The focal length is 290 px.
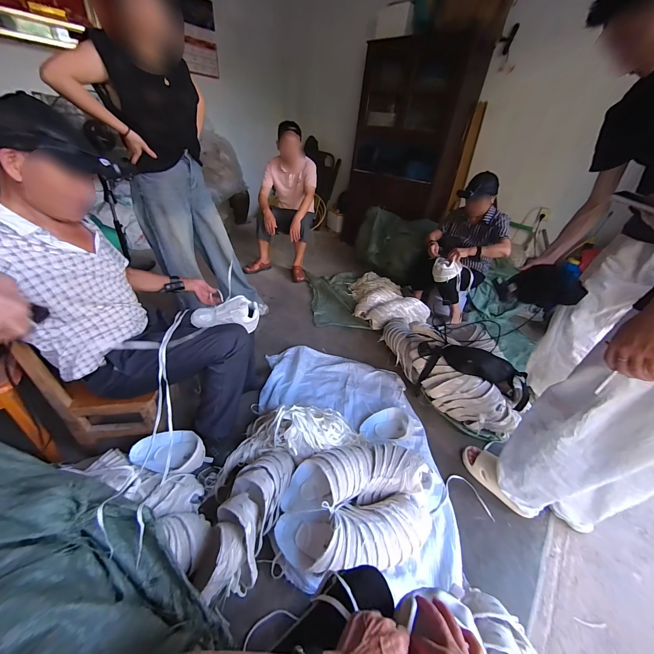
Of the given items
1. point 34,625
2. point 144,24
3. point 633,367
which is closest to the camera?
point 34,625

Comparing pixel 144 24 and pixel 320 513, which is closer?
pixel 320 513

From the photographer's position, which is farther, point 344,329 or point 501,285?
point 344,329

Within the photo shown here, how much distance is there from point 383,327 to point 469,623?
1548 millimetres

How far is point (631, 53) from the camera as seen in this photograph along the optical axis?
0.784m

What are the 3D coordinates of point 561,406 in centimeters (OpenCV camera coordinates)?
(64.2, 21.8, 78.3)

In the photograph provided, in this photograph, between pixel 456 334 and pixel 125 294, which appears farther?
pixel 456 334

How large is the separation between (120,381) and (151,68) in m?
1.288

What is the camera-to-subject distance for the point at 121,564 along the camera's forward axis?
2.178 ft

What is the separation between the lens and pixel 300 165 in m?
2.539

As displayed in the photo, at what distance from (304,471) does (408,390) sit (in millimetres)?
743

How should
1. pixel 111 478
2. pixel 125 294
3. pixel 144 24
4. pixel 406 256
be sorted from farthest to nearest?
pixel 406 256 → pixel 144 24 → pixel 125 294 → pixel 111 478

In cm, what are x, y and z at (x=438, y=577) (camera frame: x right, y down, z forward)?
(33.3, 74.7, 85.4)

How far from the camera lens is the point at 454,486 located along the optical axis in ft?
3.561

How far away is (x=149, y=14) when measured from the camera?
109.5 cm

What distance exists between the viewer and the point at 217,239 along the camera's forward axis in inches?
68.58

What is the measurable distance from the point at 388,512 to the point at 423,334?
824mm

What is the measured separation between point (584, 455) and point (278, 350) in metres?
1.427

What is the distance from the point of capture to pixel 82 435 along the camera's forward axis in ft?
3.585

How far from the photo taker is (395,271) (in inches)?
97.78

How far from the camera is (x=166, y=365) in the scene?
36.22 inches

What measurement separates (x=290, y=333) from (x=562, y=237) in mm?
1475

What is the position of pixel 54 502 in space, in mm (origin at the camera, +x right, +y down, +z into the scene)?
(-584, 375, 612)
